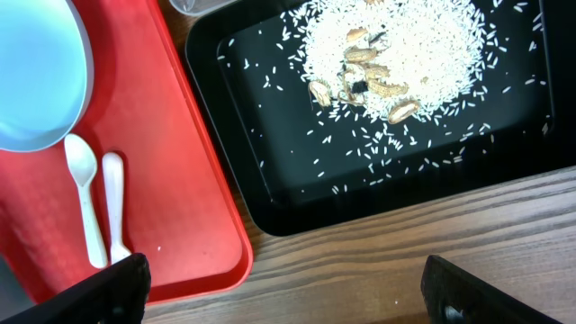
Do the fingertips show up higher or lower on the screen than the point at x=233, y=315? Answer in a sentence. The fingertips are higher in the camera image.
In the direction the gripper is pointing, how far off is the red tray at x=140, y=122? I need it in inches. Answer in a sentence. For the fingertips to be even with the red tray at x=140, y=122, the arm must advance 7.8 in.
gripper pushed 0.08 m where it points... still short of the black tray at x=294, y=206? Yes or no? Yes
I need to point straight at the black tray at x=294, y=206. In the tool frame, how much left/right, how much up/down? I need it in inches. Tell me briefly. Move the gripper 0.3 in right and 3.4 in down.
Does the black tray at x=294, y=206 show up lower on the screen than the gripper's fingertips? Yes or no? No.
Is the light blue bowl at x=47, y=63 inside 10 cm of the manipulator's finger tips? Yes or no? No
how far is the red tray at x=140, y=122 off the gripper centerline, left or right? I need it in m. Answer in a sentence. The arm's lateral step to align the jaws with the red tray at x=140, y=122 is 0.141 m left.
